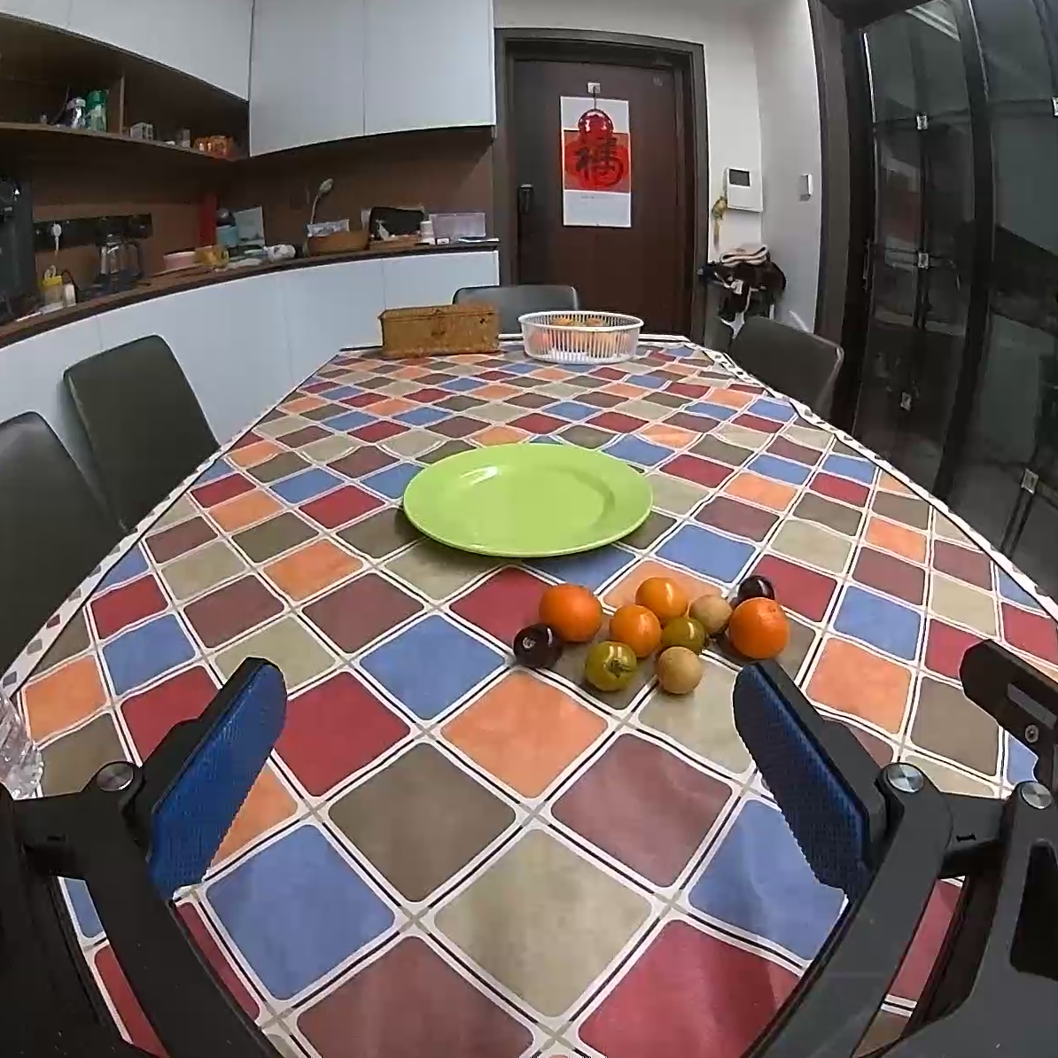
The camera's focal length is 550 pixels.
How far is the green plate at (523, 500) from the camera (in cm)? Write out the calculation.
Physical size ≈ 21.9 cm
Edges: (403, 504), (651, 496)
Apparent size = √((651 - 403)² + (504 - 496)²) = 248 px
Depth = focal length × physical size / apparent size = 550 × 21.9 / 248 = 48.6 cm
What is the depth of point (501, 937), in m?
0.170
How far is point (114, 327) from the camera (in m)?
0.972
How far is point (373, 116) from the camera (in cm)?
167.5
